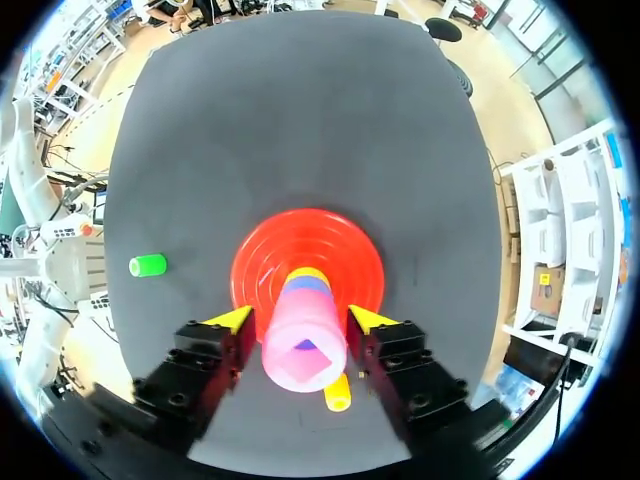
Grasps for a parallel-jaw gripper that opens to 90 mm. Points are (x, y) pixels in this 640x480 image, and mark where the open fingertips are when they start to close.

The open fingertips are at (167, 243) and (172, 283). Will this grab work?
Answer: No

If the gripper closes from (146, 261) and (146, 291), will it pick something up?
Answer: No

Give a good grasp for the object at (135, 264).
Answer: [[149, 247], [153, 282]]

